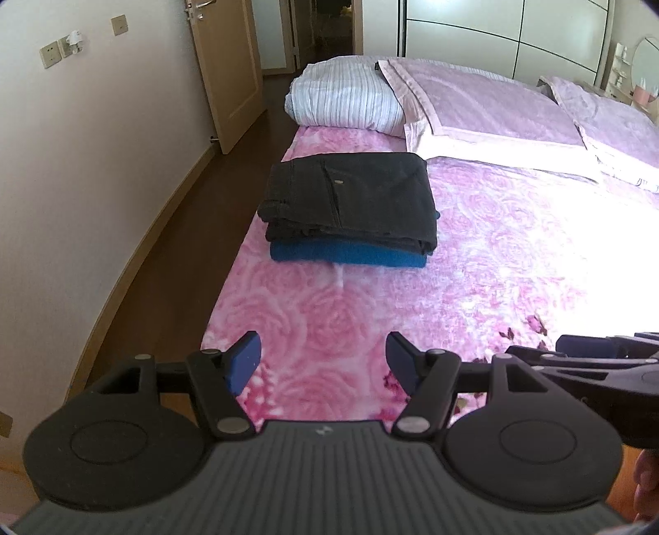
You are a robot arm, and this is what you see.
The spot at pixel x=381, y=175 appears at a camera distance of 533 mm.
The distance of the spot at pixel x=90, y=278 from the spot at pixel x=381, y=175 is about 1168 mm.
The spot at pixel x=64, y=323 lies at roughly 849 mm from the camera.
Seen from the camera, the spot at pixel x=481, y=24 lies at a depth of 1477 mm.
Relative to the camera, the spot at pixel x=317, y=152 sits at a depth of 790 mm.
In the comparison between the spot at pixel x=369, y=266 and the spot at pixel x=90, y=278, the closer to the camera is the spot at pixel x=369, y=266.
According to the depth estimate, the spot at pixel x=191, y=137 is 1603 mm from the camera.
